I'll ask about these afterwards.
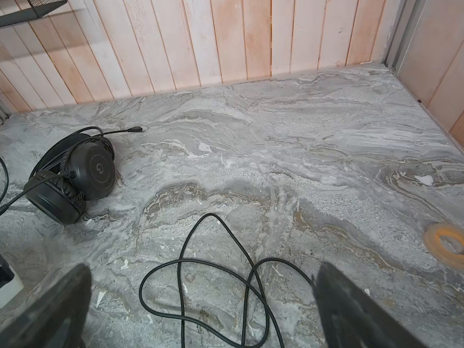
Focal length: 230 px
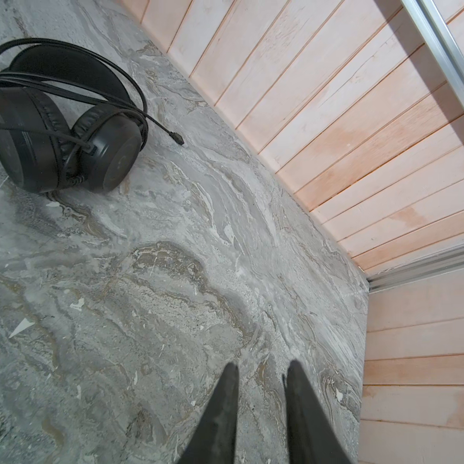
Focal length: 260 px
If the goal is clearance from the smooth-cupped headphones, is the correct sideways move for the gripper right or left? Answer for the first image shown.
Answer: right
